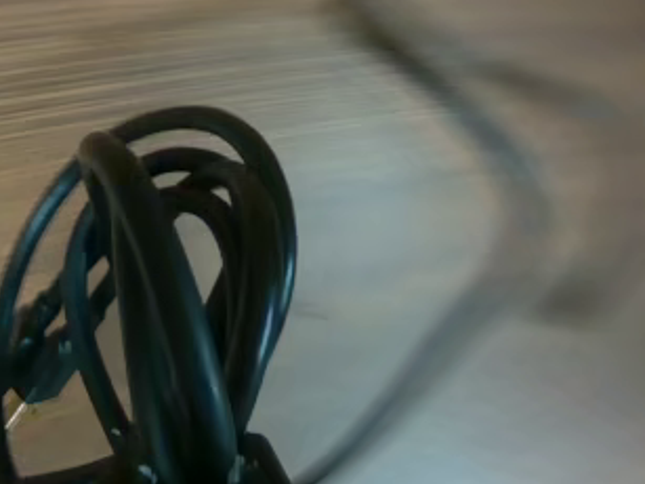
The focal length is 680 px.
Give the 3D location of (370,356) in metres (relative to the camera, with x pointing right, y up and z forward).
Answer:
(0.019, -0.048, 0.299)

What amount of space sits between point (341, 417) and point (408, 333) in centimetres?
4.8

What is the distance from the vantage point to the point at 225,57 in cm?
25.0

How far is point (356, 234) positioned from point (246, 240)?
0.18 meters

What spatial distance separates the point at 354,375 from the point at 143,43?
159 millimetres

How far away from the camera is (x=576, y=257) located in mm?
373

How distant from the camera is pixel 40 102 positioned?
0.691 feet

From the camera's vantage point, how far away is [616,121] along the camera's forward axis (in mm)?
385

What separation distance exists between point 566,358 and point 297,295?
169 mm

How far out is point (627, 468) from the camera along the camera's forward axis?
0.41 metres

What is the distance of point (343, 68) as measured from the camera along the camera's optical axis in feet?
0.92

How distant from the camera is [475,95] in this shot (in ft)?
1.07

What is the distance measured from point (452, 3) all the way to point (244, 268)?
24.3 centimetres

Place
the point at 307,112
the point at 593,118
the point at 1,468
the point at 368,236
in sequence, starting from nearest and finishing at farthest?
the point at 1,468, the point at 307,112, the point at 368,236, the point at 593,118

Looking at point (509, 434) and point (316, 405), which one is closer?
point (316, 405)

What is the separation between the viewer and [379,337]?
0.30 m

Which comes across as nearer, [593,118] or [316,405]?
[316,405]

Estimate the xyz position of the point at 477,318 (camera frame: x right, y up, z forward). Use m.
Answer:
(0.070, -0.035, 0.335)

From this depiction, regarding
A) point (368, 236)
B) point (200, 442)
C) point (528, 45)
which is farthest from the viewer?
point (528, 45)

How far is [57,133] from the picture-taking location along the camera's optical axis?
214mm

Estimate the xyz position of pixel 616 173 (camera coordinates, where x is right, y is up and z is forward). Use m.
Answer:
(0.150, 0.036, 0.388)

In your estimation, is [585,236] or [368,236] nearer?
[368,236]

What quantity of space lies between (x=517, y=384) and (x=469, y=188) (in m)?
0.10
